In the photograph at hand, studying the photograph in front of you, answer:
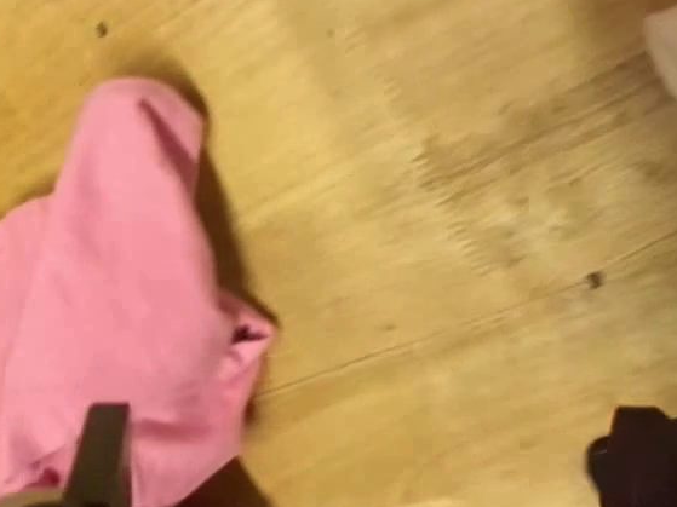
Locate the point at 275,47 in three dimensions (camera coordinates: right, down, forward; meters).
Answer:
(-0.022, -0.071, 0.311)

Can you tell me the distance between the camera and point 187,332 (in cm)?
32.2

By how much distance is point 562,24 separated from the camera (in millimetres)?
292

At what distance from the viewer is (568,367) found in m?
0.355

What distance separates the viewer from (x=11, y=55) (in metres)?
0.329

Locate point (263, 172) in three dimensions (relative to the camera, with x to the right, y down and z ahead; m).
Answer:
(-0.028, -0.030, 0.335)

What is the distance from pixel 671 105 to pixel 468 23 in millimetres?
68

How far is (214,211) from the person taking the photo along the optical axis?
347 millimetres

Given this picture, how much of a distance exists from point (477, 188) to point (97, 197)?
13.3 centimetres

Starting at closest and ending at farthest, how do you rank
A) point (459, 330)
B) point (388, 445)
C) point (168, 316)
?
point (168, 316) → point (459, 330) → point (388, 445)

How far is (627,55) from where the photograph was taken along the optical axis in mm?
293

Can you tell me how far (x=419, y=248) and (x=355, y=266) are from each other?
0.026 m

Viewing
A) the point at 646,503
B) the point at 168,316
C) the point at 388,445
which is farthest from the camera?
the point at 388,445

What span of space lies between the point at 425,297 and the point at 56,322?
14.0 cm

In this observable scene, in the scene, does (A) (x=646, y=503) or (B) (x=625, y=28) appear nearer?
(A) (x=646, y=503)

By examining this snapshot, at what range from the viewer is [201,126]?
1.050ft

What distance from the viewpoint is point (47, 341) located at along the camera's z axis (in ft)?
0.998

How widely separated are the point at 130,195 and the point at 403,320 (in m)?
0.121

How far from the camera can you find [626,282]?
1.090ft

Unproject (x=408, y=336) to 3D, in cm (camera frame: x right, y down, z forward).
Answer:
(2.7, 3.4, 36.1)

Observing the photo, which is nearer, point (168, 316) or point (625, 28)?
point (625, 28)

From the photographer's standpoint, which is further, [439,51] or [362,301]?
[362,301]

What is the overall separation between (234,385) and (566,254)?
13.6 cm
